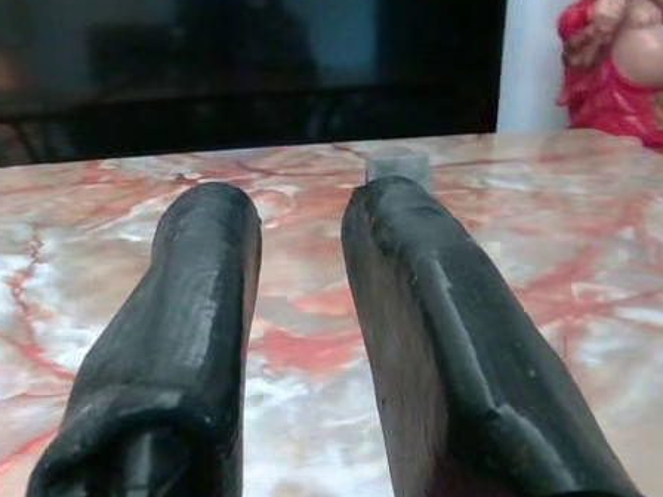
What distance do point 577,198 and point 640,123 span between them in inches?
23.41

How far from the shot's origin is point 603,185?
636 millimetres

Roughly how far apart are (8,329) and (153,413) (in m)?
0.383

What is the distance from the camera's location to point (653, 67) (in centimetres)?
105.2

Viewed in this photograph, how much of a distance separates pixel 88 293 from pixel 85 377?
1.303 ft

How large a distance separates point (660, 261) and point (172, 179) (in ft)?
1.702

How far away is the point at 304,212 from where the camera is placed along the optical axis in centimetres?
58.2

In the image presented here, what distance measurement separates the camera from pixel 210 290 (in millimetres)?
67

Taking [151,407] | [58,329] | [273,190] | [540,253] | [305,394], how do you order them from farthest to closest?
[273,190], [540,253], [58,329], [305,394], [151,407]

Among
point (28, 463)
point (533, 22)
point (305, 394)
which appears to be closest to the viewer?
point (28, 463)

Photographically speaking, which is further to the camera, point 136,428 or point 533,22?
point 533,22

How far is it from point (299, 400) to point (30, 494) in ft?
0.833

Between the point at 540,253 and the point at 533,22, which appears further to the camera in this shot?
the point at 533,22

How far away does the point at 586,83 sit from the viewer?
1.081 meters

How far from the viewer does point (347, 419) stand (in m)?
0.298

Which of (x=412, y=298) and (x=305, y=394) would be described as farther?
(x=305, y=394)

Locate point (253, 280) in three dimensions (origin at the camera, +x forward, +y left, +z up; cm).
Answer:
(7.9, 1.1, -0.4)

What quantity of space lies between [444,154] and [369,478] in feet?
1.883

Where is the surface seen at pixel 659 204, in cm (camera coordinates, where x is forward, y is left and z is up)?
(57.5, -30.3, 3.9)

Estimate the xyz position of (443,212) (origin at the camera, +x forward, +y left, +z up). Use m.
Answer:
(0.084, -0.015, 0.005)

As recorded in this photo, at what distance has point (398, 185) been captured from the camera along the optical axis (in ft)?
0.302

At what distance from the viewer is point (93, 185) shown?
2.315 feet

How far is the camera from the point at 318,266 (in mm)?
465
